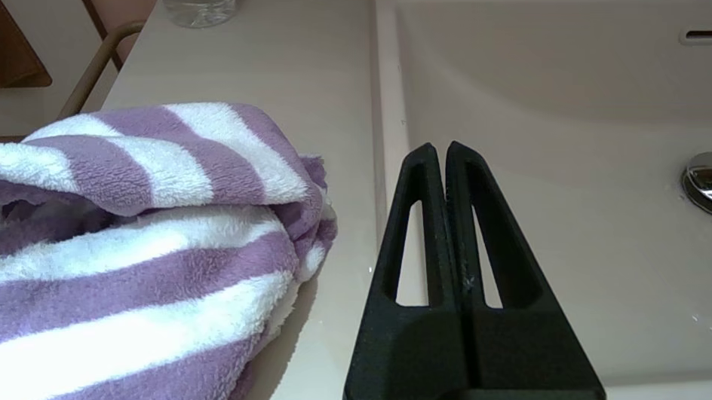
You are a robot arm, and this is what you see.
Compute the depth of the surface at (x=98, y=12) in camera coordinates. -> I'd estimate 545mm.
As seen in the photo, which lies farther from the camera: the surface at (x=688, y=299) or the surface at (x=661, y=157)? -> Probably the surface at (x=661, y=157).
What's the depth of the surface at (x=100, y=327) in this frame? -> The camera is 198mm from the surface at (x=100, y=327).
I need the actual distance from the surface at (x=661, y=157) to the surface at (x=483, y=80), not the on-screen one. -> About 185mm, straight-line.
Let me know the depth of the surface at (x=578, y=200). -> About 402mm from the camera.
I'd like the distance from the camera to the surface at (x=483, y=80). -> Roughly 439mm.
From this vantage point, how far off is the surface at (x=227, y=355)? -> Looks like 208mm.
